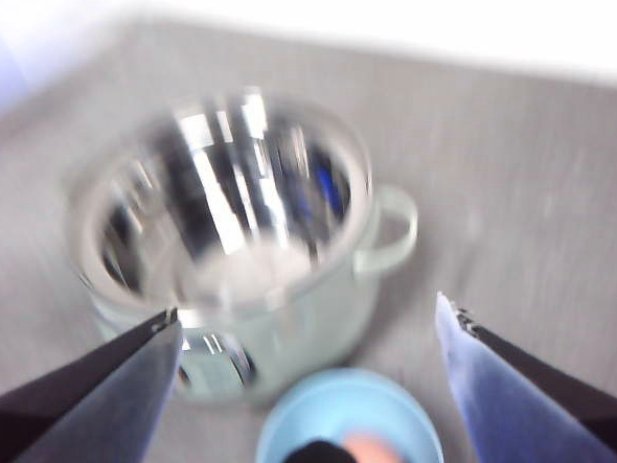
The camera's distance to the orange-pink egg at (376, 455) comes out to 32.5 centimeters.
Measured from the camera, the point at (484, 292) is 43.7 centimeters away.
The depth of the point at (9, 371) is 44.1 centimeters.
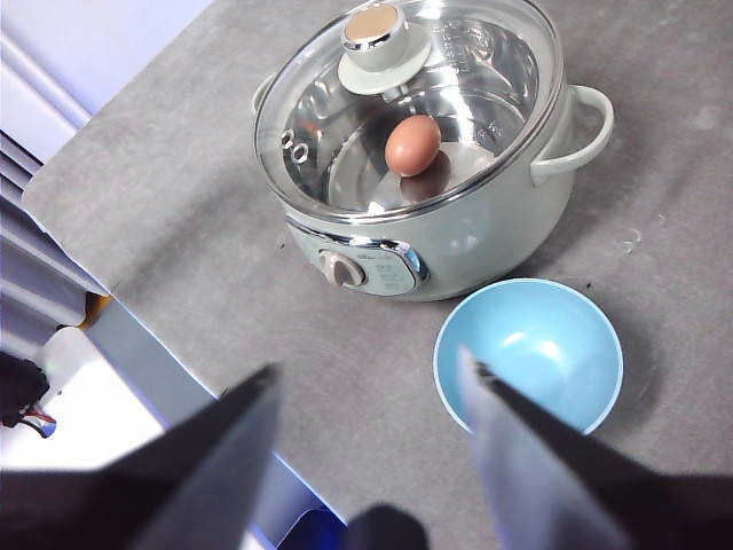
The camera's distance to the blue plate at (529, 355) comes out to 38.7 centimeters.
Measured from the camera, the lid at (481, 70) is 42.2 centimeters away.
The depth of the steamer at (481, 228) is 34.5 centimeters.
